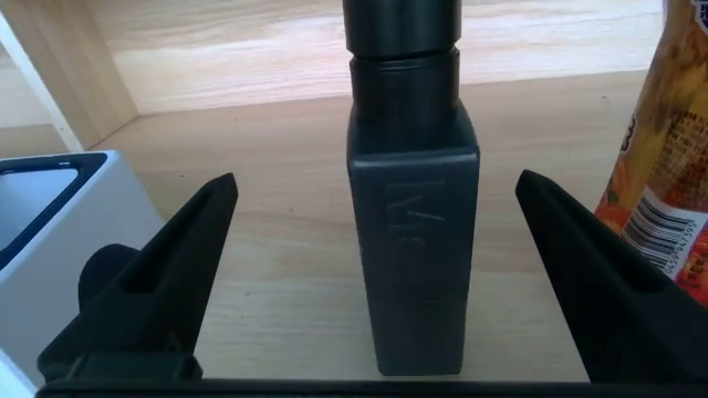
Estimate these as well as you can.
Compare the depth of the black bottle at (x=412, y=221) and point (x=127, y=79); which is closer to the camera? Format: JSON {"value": "black bottle at (x=412, y=221)"}
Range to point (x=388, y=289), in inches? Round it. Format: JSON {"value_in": 4}
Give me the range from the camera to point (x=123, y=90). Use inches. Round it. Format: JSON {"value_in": 17}
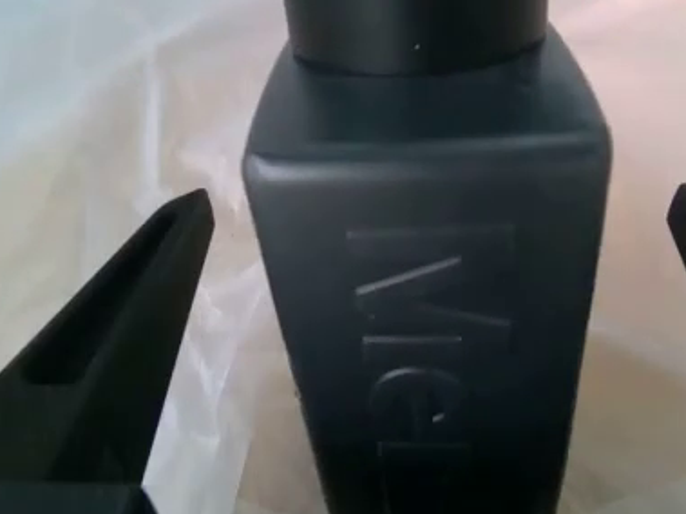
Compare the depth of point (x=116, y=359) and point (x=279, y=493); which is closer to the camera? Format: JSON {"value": "point (x=116, y=359)"}
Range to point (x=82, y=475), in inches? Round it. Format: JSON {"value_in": 3}
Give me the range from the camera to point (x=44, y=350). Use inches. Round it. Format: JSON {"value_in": 3}
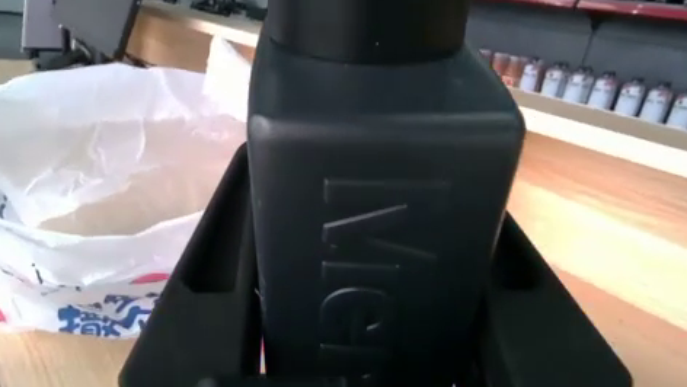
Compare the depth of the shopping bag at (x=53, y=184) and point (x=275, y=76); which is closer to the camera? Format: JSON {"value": "point (x=275, y=76)"}
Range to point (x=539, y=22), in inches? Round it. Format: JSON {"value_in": 79}
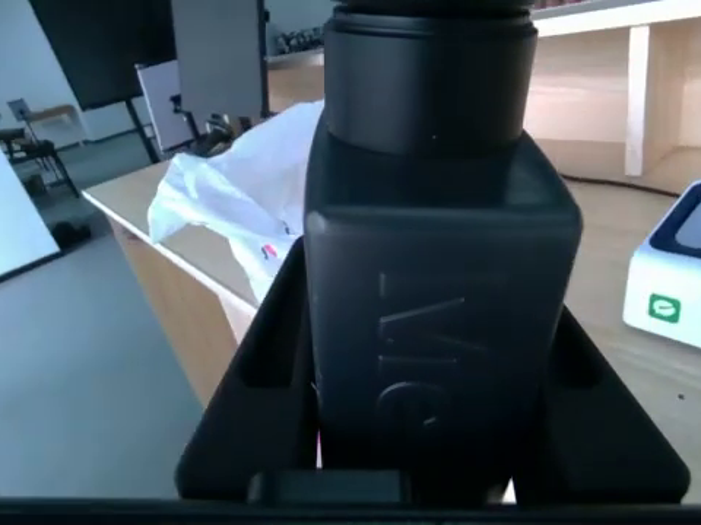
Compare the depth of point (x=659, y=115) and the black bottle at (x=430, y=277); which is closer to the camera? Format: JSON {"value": "black bottle at (x=430, y=277)"}
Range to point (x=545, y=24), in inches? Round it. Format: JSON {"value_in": 19}
